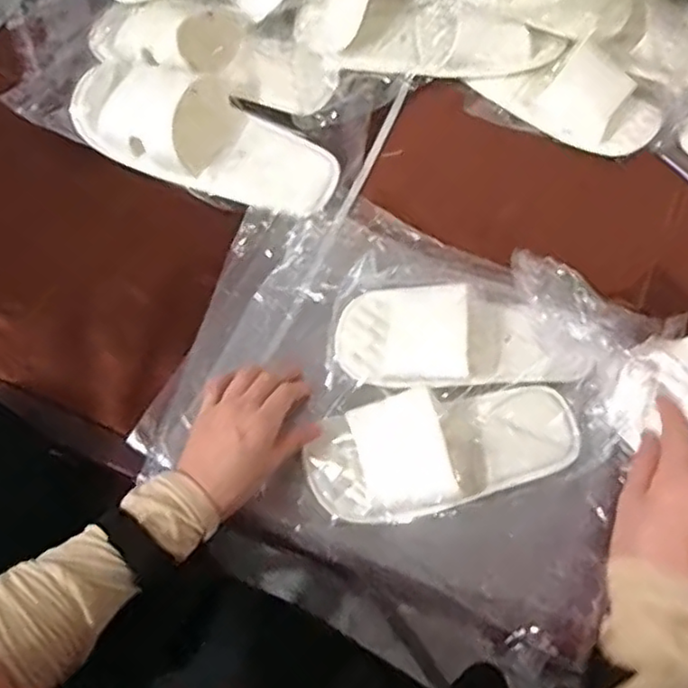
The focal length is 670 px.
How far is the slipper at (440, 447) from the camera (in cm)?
55.7
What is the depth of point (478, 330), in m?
0.571
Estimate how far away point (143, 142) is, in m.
0.636
